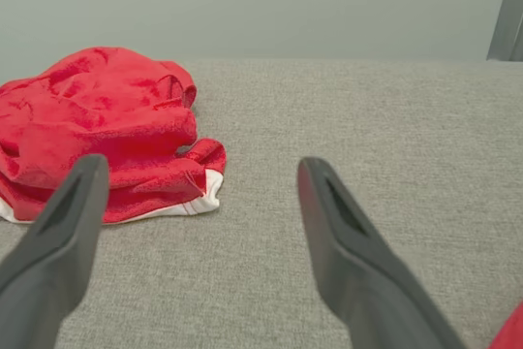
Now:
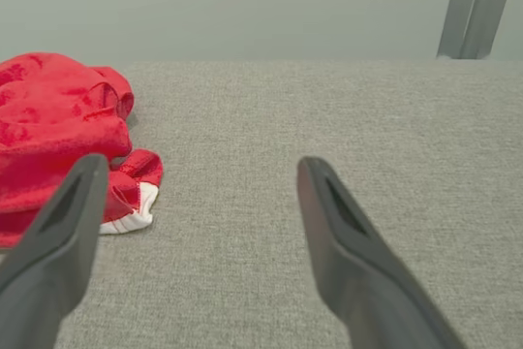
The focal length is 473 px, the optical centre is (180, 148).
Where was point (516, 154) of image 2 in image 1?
out of view
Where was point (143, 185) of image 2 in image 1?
[209, 172]
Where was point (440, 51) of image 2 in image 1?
[490, 53]
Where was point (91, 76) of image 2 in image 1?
[157, 69]
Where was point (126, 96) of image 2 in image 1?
[190, 89]
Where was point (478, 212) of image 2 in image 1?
out of view
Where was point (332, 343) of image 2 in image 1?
hidden
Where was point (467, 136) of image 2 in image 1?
out of view
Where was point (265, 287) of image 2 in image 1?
hidden
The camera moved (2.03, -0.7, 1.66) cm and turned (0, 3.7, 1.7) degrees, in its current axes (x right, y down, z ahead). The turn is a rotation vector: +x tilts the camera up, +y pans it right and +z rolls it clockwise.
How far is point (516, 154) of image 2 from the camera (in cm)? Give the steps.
Same point in image 1: out of view, so can't triangulate
Depth by eye ≈ 27.2 cm
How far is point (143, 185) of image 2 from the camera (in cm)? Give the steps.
Same point in image 1: (209, 172)
Lens distortion: small
With the camera's turn undone = (209, 172) rotated by (0, -3.7, -1.7) degrees = (179, 172)
Shift in x = 179 − 143 = 36 px
Pixels from centre = 179 − 180 = -1 px
Depth = (focal length × move right − pixels from centre × move ahead) / shift = (473 × 2.03 − (-1) × 1.66) / 36 = (960.19 − (-1.66)) / 36 = 961.85 / 36 = 26.7 cm
